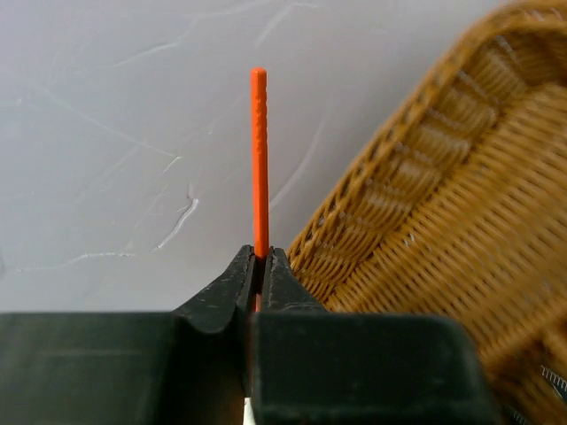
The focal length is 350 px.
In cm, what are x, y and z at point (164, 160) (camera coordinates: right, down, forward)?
(-7.2, -3.5, 22.1)

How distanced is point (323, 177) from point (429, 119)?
89 millimetres

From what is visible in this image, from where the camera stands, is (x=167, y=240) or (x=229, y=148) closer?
(x=229, y=148)

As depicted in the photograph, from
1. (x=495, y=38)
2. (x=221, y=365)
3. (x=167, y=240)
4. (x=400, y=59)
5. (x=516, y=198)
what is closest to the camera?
(x=221, y=365)

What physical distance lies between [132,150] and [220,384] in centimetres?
18.2

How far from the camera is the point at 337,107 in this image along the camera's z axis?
0.753 feet

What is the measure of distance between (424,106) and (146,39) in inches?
5.96

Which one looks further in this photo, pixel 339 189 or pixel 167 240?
pixel 167 240

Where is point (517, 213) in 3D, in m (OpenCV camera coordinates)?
(0.132, -0.001, 0.188)

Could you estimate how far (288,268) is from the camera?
0.374 ft

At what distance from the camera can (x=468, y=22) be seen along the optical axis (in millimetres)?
214

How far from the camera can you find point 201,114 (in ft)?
0.683

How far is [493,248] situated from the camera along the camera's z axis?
19.5 centimetres

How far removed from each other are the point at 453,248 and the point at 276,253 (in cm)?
13.6

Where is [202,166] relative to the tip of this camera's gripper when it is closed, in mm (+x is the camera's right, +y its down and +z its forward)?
(-44, -50, 82)

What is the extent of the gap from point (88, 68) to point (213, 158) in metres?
0.085

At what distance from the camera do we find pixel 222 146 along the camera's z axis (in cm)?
22.6

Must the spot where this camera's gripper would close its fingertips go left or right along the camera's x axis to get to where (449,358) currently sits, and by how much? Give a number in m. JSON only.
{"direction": "right", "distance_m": 0.021}

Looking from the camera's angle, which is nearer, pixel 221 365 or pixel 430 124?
pixel 221 365

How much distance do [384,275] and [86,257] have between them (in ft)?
0.714

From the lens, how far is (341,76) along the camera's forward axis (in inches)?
8.51

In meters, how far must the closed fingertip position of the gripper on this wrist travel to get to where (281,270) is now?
0.039

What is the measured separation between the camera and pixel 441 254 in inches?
8.55

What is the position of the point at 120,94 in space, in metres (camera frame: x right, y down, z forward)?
(-0.085, -0.066, 0.188)

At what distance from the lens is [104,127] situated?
0.648 feet

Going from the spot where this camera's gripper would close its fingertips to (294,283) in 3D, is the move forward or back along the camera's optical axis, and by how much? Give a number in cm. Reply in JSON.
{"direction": "back", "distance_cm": 4.9}

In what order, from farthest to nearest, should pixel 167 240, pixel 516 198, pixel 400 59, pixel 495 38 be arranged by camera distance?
pixel 167 240
pixel 400 59
pixel 516 198
pixel 495 38
